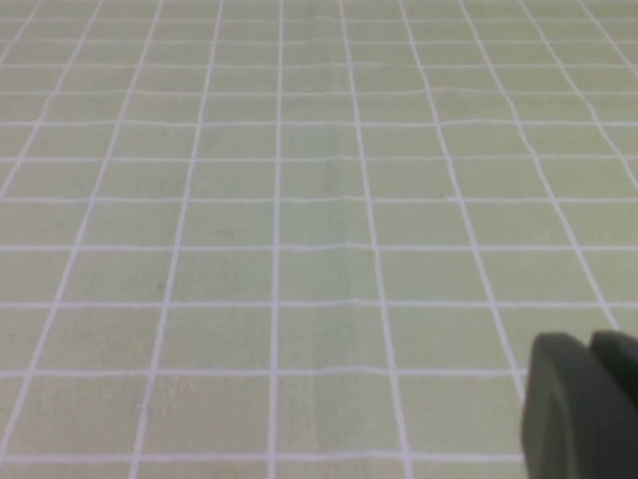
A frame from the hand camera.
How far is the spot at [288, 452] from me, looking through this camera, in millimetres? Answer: It's roughly 287mm from the lens.
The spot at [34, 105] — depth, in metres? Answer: Somewhere near 0.51m.
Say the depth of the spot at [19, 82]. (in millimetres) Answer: Depth: 532mm.
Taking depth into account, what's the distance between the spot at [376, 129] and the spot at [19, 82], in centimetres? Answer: Looks like 25cm.
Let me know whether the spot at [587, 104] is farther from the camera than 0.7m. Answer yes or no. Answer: No.
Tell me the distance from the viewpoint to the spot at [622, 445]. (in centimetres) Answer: Roughly 9cm from the viewpoint.
